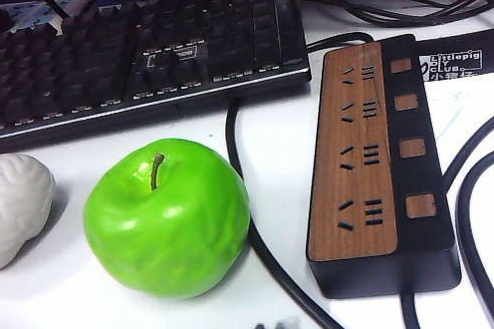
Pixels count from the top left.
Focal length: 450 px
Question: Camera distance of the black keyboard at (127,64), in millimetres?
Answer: 373mm

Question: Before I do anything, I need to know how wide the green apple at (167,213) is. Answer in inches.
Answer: 3.1in

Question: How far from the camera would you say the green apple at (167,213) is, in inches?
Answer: 8.1in

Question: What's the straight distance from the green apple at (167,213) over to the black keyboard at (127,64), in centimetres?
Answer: 21.3cm

